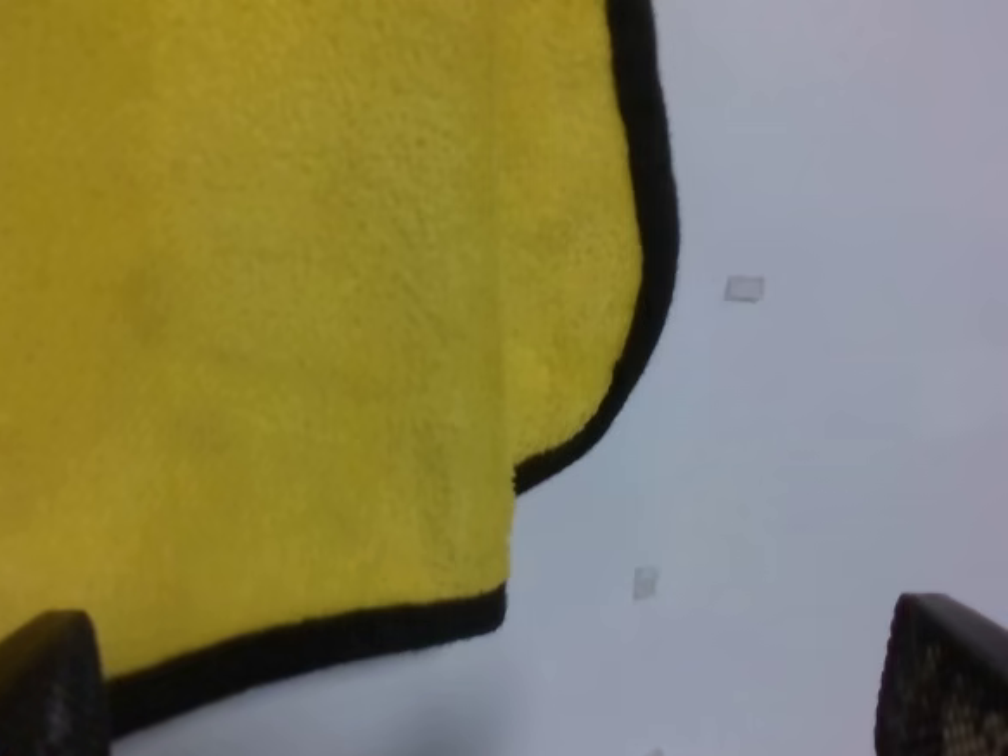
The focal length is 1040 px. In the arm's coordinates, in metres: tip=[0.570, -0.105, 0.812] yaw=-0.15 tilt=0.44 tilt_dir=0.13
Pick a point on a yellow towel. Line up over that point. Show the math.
Yellow towel: at (268, 272)
Where the gripper would land: (298, 486)
Offset right in the image ≈ -0.004 m
Offset up in the image ≈ 0.038 m
Image right, in the arm's axes = (cos(yaw), sin(yaw)) = (cos(-0.15), sin(-0.15)) = (0.989, -0.149)
Image up, in the arm's axes = (-sin(yaw), cos(yaw)) = (0.149, 0.989)
Move = offset right · image right + offset up · image up = -0.004 · (0.989, -0.149) + 0.038 · (0.149, 0.989) = (0.002, 0.038) m
Goal = tip + move = (0.570, -0.105) + (0.002, 0.038) = (0.572, -0.067) m
Length of the move = √(0.002² + 0.038²) = 0.038 m
Lined up before the move (within 0.02 m)? 0.038 ≥ 0.02, so no
